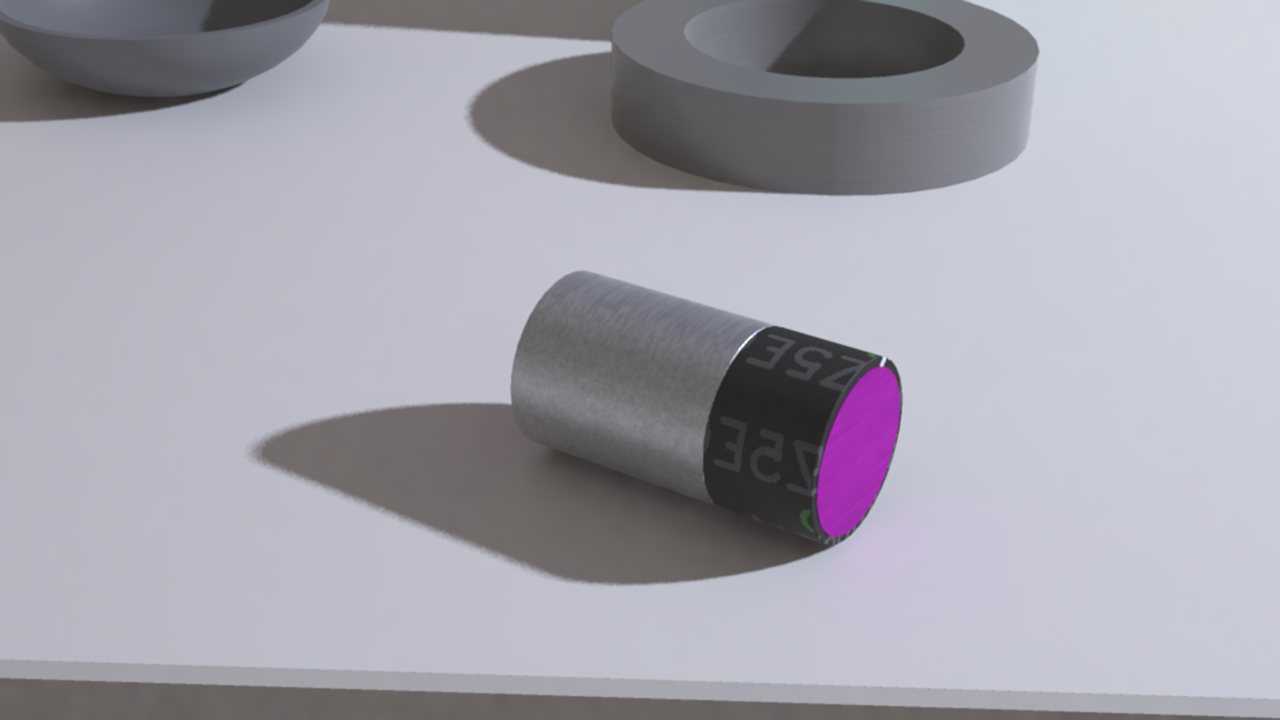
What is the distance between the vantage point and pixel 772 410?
0.29 meters

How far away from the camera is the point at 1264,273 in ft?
1.36

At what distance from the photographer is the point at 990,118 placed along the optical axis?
460mm

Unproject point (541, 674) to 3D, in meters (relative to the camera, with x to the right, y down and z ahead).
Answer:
(-0.015, 0.048, 0.275)

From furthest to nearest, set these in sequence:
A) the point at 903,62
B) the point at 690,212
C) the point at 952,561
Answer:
1. the point at 903,62
2. the point at 690,212
3. the point at 952,561

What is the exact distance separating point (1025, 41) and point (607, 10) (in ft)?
0.52

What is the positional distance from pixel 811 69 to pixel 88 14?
0.713 ft

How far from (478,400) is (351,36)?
0.808 ft

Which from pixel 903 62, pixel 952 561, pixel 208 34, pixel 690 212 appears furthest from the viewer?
pixel 903 62

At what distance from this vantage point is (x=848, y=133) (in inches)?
17.54

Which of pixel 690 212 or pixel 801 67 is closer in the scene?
pixel 690 212

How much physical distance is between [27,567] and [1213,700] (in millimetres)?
189

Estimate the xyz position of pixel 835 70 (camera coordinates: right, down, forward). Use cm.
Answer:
(5.8, -8.6, 53.6)

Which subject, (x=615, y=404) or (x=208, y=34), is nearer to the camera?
(x=615, y=404)

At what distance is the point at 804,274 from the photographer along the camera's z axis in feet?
1.34

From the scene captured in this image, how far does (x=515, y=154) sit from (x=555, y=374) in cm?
17.1

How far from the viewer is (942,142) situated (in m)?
0.45

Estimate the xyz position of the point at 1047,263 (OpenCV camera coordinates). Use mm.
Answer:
(94, -22, 417)

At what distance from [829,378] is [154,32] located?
328 millimetres

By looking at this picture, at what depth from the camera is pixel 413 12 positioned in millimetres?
591

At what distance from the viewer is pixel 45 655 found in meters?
0.28

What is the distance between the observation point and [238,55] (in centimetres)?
49.0

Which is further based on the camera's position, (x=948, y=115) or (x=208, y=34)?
(x=208, y=34)
